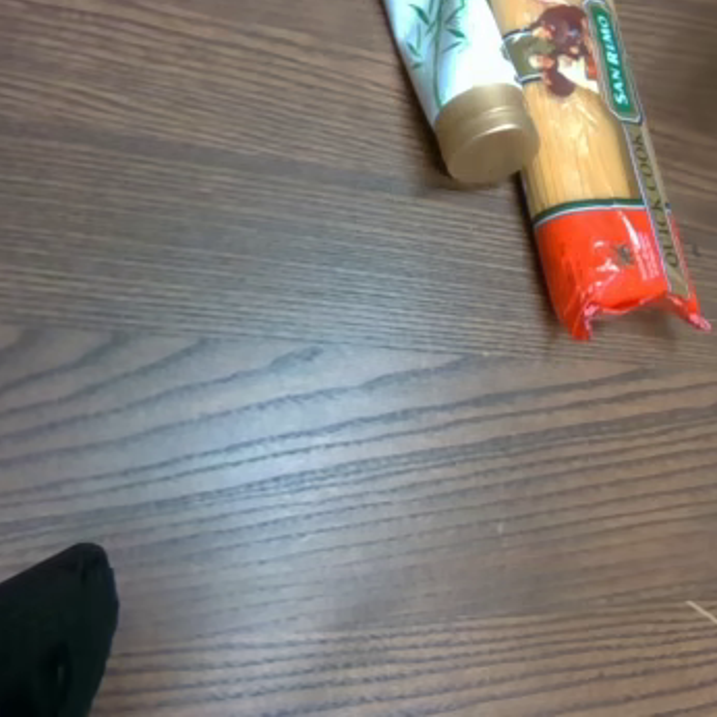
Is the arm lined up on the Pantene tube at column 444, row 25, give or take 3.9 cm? No
